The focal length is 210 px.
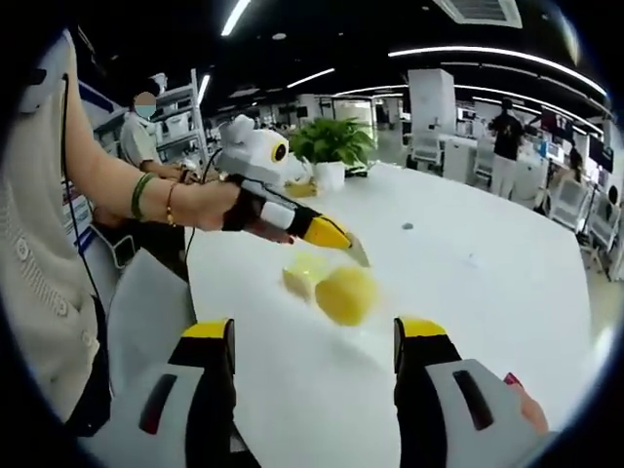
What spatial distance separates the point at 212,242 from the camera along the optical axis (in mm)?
648

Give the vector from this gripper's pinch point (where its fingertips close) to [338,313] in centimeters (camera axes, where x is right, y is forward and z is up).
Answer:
(1.9, 9.9, -4.1)

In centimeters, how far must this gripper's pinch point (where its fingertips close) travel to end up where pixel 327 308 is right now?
11.5

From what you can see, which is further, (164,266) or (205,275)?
(205,275)

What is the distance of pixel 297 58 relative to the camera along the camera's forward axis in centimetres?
336.1

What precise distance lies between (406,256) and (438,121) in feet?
16.93

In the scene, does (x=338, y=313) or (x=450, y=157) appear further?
(x=450, y=157)

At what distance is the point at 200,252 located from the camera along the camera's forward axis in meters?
0.60

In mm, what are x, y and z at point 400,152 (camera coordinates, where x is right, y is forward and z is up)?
(2078, 4367, 1890)

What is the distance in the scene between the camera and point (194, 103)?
1.70 m

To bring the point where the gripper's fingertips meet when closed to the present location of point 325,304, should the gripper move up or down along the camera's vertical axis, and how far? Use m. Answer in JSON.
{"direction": "down", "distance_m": 0.032}

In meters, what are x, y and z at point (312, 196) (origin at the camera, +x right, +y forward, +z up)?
(-0.004, 0.871, 0.150)

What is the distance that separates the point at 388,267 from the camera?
441mm

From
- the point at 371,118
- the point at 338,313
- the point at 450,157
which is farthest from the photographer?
the point at 371,118

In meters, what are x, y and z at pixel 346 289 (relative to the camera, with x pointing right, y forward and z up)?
(0.037, 0.218, -0.063)

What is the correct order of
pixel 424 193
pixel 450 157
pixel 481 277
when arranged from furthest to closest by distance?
1. pixel 450 157
2. pixel 424 193
3. pixel 481 277

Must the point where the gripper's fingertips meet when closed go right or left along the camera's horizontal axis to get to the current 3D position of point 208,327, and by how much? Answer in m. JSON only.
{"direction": "left", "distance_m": 0.067}

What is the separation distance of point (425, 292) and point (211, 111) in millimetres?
6224

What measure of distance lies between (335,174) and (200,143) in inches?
76.38

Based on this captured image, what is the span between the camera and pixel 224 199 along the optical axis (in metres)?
0.22

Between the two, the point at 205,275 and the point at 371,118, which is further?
the point at 371,118

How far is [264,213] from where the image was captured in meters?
0.21

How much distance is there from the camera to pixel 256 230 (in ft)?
0.85

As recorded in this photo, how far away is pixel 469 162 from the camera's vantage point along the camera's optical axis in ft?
7.26

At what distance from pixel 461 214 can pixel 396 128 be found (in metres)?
5.20

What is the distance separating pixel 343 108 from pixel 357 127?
208.85 inches

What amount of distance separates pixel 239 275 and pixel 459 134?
229.27 inches
